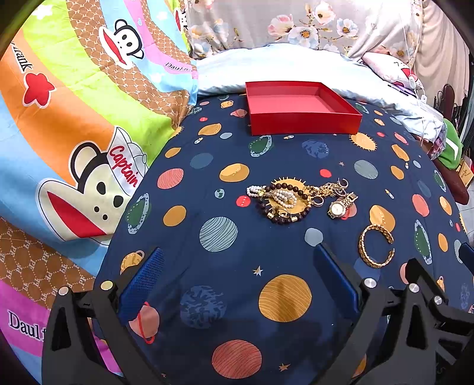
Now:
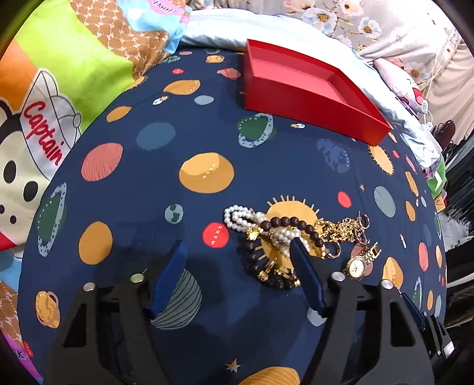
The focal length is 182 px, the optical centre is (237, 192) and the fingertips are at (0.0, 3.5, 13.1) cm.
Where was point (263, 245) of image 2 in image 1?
[270, 202]
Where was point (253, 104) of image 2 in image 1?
[256, 131]
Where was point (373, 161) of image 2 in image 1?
[354, 144]
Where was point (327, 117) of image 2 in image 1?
[308, 125]
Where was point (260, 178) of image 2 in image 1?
[265, 170]
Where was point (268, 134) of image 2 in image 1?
[269, 146]
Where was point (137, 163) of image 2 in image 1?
[193, 176]
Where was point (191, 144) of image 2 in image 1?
[223, 161]
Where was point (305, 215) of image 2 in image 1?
[296, 185]
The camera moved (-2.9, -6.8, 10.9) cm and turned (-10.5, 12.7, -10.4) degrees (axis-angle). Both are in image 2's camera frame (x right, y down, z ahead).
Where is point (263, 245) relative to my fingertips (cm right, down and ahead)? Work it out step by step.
Same point in image 1: (270, 202)
Lens distortion: small
Without the rotation = (270, 202) rotated by (10.5, -12.7, 10.4) degrees = (230, 171)
Parallax in y = 171 - 245 = -74 px
Pixels from centre = 171 - 192 = -21 px
Depth = (focal length * move down - pixels from centre * move ahead) / parallax = (182 * (-6.8) - (-21) * 10.9) / (-74) = (-1237.6 - (-228.9)) / (-74) = -1008.7 / (-74) = 13.6 cm
Right of the camera ~ 2.0 cm
Down from the camera ~ 4.1 cm
Offset = (right, down, depth) - fingertips = (2.0, 4.1, 13.6) - (0.0, 3.5, 13.1) = (2.0, 0.6, 0.5) cm
Is that point where the fingertips would close? maybe
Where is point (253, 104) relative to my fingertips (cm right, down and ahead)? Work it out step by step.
Same point in image 1: (256, 131)
Lens distortion: small
Without the rotation = (256, 131) rotated by (10.5, -12.7, 10.4) degrees = (230, 93)
Parallax in x = 230 - 253 = -23 px
Pixels from centre = 230 - 237 = -7 px
Depth = (focal length * move right - pixels from centre * move ahead) / parallax = (182 * (-2.9) - (-7) * 10.9) / (-23) = (-527.8 - (-76.3)) / (-23) = -451.5 / (-23) = 19.6 cm
Right of the camera ~ 1.9 cm
Down from the camera ~ -10.2 cm
Offset = (right, down, depth) - fingertips = (1.9, -10.2, 19.6) - (0.0, 3.5, 13.1) = (1.9, -13.7, 6.5) cm
Is that point where the fingertips would close? no
